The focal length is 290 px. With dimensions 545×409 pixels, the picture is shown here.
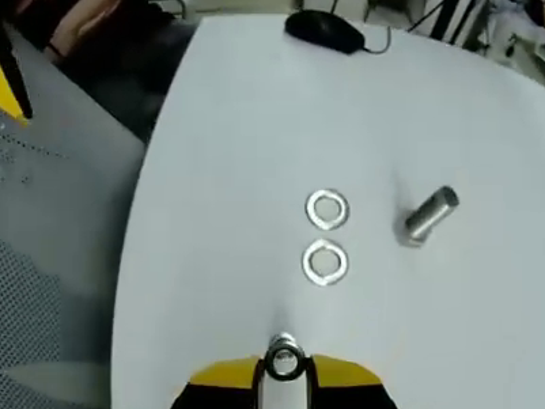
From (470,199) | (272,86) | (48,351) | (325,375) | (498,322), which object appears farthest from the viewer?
(272,86)

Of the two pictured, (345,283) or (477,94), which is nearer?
(345,283)

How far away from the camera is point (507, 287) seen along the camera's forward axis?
0.657ft

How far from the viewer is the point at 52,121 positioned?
172mm

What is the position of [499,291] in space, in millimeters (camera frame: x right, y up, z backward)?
(216, -77, -199)

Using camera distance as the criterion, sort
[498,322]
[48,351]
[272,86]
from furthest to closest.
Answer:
[272,86] > [498,322] > [48,351]

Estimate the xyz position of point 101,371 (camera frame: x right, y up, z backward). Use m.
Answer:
(-0.163, -0.153, -0.199)

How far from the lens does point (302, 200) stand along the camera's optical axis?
23.8 cm

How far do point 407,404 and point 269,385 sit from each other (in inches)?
4.33

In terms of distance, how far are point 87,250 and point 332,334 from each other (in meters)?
0.22

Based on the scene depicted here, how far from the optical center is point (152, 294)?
7.94 inches

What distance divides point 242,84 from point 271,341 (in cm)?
26.1

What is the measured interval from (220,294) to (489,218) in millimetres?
269

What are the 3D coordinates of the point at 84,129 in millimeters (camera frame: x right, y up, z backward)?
(-161, 68, -203)

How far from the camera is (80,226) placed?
0.690 feet

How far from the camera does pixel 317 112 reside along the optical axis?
283 millimetres

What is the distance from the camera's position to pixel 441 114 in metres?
0.29

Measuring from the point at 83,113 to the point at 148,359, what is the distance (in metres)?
0.21

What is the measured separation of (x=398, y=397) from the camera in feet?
0.54

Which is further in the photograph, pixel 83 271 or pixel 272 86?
pixel 272 86

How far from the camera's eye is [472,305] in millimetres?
195

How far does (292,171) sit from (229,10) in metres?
2.08

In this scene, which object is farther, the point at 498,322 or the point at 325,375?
the point at 498,322
